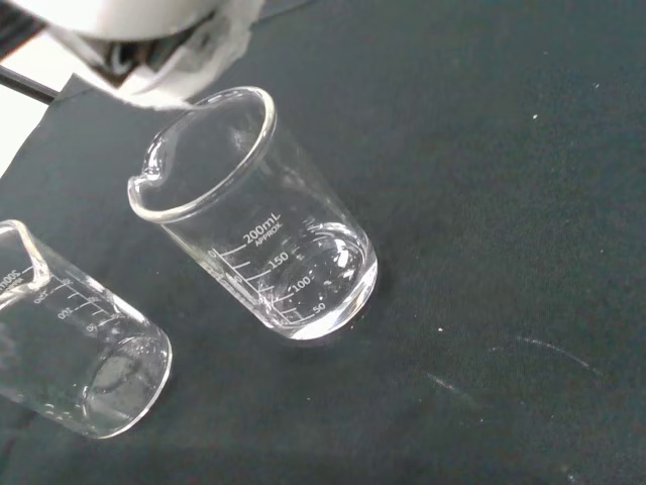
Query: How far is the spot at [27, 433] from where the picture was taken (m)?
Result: ~0.340m.
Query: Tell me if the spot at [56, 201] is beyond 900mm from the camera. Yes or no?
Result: No.
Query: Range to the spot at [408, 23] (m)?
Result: ~0.404m.
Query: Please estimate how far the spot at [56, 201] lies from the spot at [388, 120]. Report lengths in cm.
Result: ~29.7cm.
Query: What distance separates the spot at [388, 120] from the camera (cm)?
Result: ~35.3cm.
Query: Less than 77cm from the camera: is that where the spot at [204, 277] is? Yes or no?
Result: Yes.
